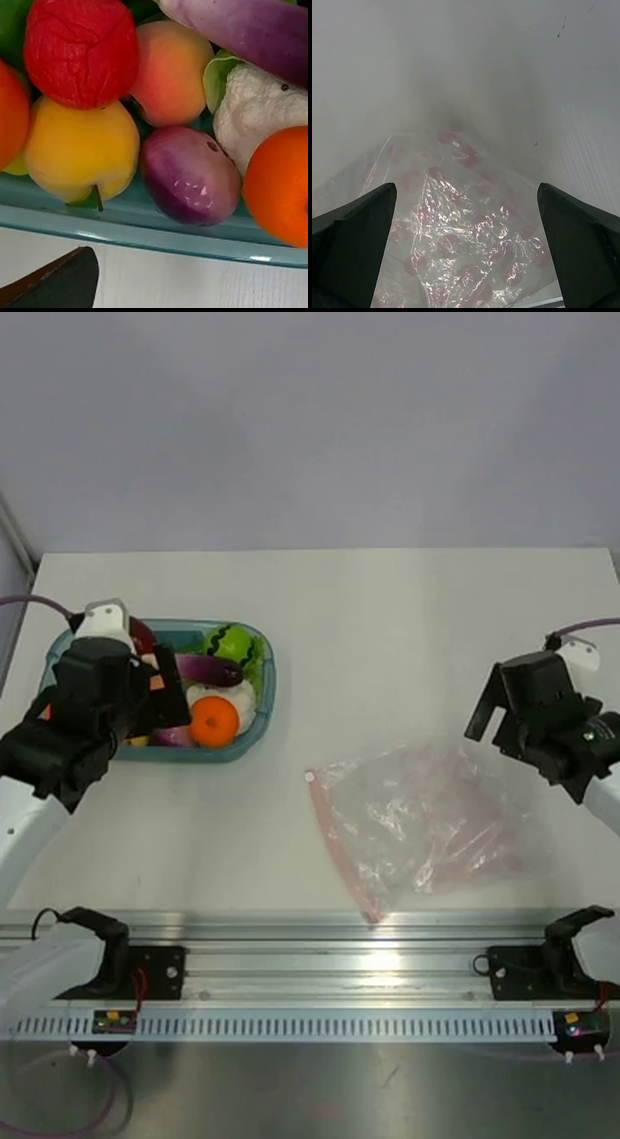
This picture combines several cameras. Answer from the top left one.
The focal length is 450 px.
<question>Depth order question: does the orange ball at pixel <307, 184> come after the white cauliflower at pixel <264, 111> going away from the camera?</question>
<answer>No</answer>
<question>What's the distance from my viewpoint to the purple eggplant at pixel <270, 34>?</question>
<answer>Approx. 26.2 cm</answer>
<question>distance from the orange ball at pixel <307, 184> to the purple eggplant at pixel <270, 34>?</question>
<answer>Approx. 9.0 cm</answer>
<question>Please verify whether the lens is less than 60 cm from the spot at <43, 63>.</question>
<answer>Yes</answer>
